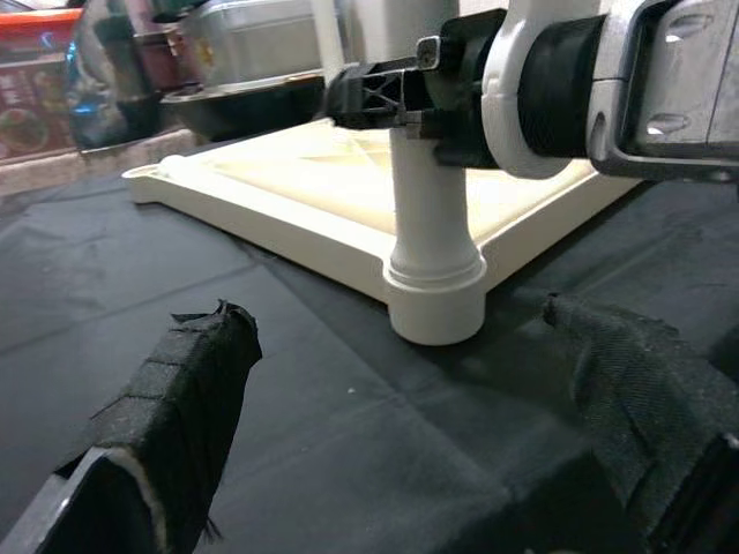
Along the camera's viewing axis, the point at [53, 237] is 0.435 m out.
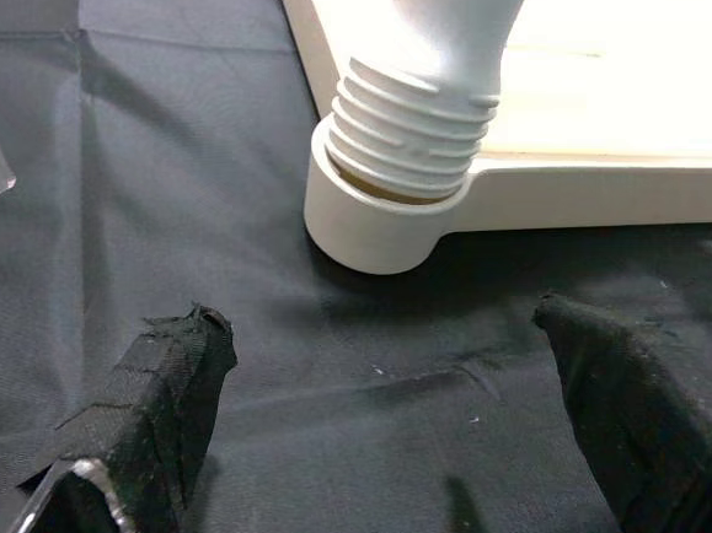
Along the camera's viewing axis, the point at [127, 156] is 0.190 m out.
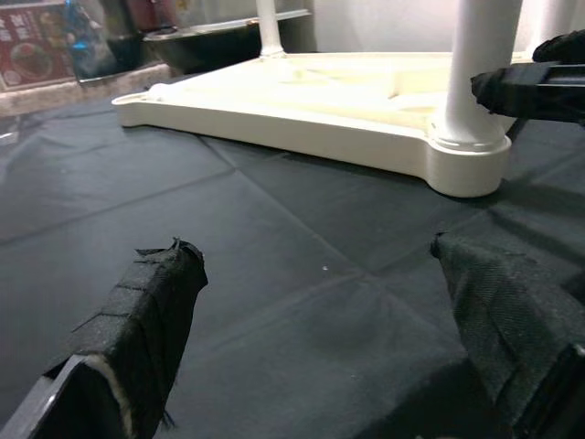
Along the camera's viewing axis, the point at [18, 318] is 0.193 m out.
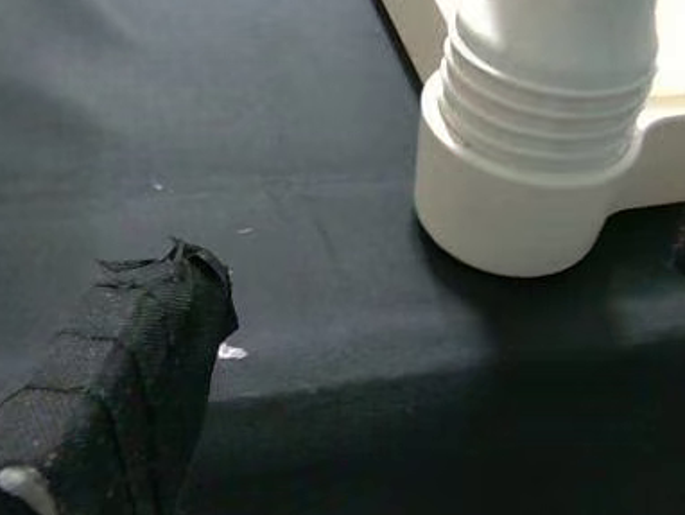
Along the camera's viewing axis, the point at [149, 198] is 0.215 m out.
